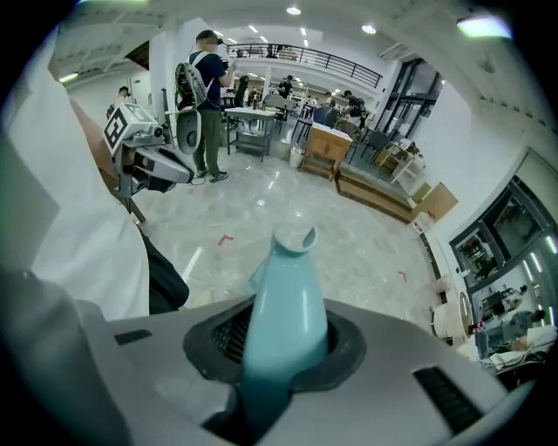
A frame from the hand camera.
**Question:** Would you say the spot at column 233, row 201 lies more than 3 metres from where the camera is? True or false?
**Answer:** False.

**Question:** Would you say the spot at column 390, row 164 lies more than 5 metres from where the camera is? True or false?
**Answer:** False.

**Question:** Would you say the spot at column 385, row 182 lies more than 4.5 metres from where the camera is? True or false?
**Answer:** False.

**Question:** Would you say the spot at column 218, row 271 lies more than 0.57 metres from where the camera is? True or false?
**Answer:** True.

